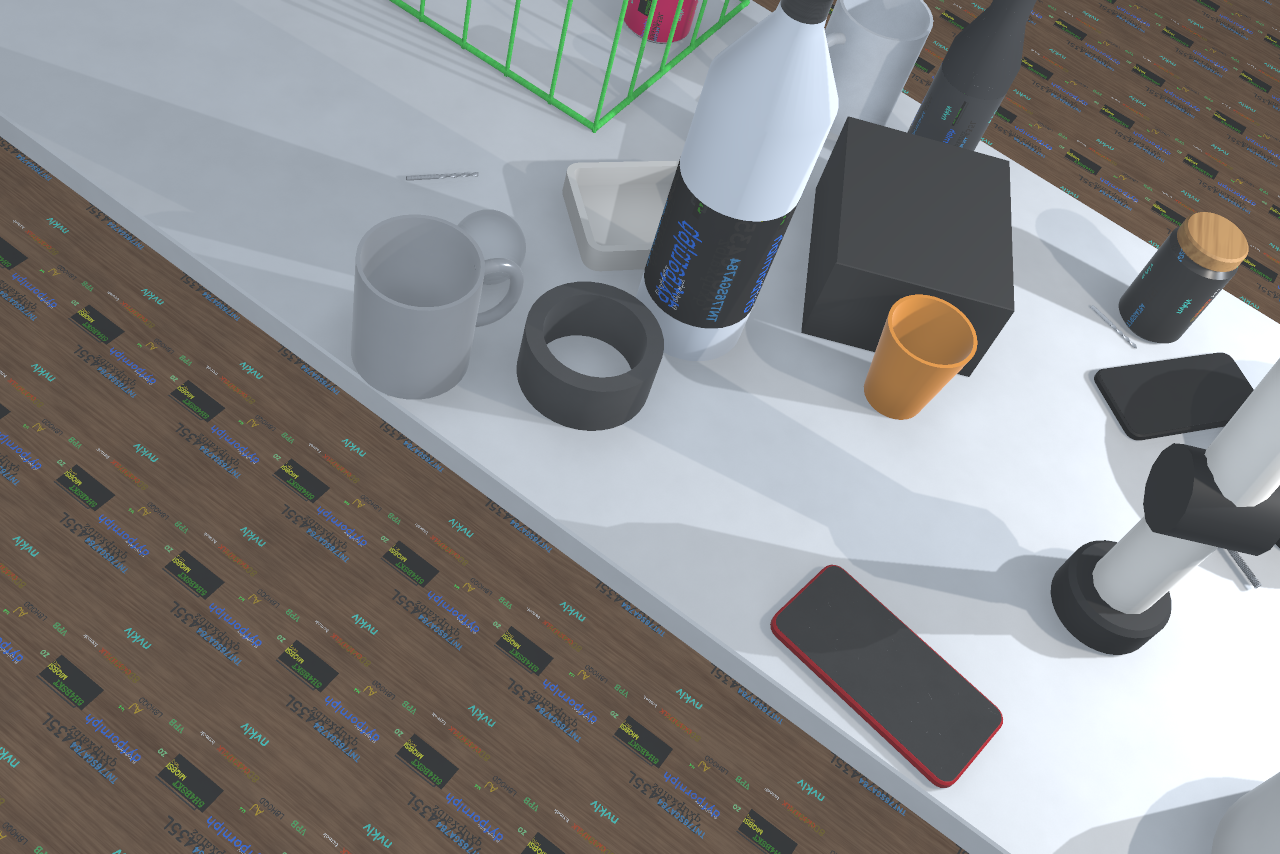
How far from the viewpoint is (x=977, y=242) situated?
1017 mm

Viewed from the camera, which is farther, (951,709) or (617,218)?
(617,218)

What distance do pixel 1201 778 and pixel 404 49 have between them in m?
0.856

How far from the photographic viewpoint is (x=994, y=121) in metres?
2.376

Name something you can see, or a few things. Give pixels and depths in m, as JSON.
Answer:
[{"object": "box", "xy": [908, 236], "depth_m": 1.004}, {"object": "bottle", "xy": [740, 179], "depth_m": 0.845}]

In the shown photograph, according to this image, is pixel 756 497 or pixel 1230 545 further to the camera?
pixel 756 497

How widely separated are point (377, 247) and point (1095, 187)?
177.7 cm

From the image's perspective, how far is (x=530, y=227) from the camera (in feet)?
3.417

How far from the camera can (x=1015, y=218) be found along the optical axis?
1.176m

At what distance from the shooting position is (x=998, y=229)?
1031mm

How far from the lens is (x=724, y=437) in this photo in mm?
961

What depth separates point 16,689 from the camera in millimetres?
1415

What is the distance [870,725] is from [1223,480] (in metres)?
0.268

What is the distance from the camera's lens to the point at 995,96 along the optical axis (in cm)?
107.6

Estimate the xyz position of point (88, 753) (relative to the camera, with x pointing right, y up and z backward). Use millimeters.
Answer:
(-594, -351, -1392)

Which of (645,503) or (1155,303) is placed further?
(1155,303)

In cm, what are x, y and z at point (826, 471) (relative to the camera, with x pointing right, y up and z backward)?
(13.9, -3.3, -96.3)

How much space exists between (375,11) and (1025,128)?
156.3 cm
